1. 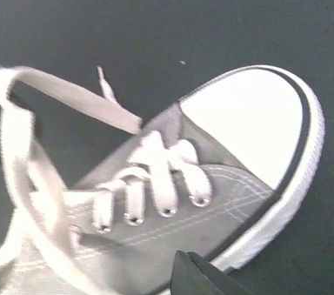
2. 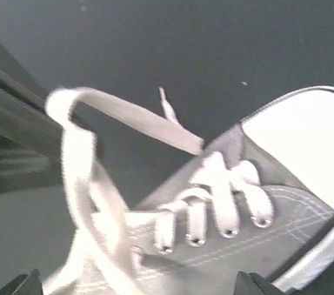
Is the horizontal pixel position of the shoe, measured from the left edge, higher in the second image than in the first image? yes
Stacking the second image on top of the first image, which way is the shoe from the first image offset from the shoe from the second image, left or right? left
